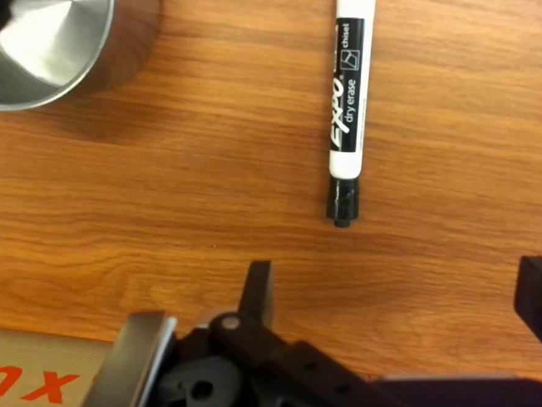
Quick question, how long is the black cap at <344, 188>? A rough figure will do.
28mm
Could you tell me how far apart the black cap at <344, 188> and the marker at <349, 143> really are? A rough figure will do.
25mm
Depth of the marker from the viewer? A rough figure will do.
235mm
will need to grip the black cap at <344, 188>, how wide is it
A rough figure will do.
17mm
